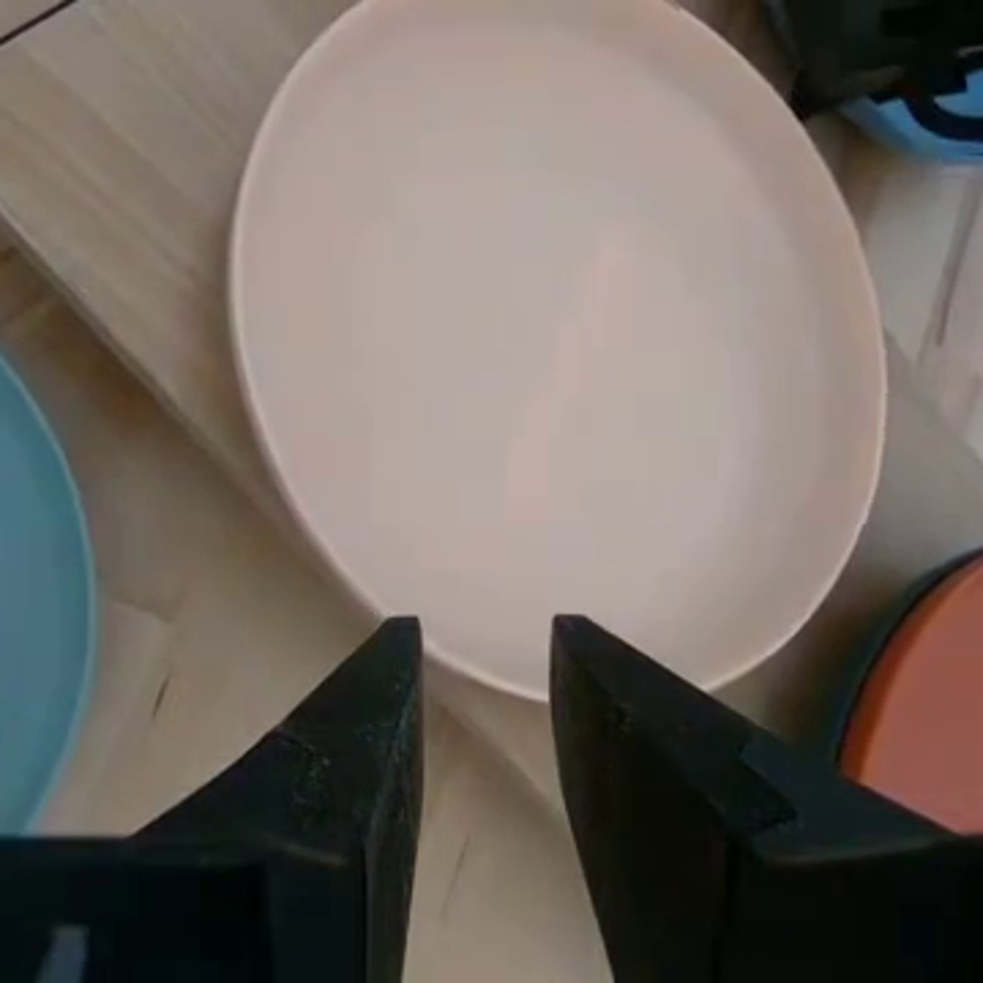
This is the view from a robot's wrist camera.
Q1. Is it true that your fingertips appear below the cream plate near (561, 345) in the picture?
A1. yes

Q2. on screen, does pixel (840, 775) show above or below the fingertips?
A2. below

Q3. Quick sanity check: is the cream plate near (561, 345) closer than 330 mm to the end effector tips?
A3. yes

